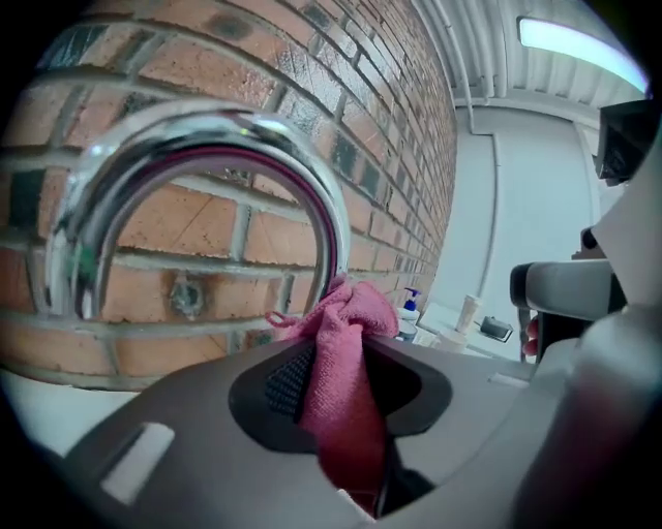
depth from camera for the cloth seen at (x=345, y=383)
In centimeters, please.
Roughly 7.6 centimeters.

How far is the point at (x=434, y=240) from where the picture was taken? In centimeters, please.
I'd say 76.1 centimeters.

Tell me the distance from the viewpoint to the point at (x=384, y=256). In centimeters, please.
That's 35.7 centimeters.

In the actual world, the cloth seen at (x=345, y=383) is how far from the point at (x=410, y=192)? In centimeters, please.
About 45.5 centimeters, straight-line.

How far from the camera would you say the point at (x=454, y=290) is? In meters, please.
1.026 meters, roughly.

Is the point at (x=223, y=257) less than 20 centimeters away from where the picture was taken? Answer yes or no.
Yes

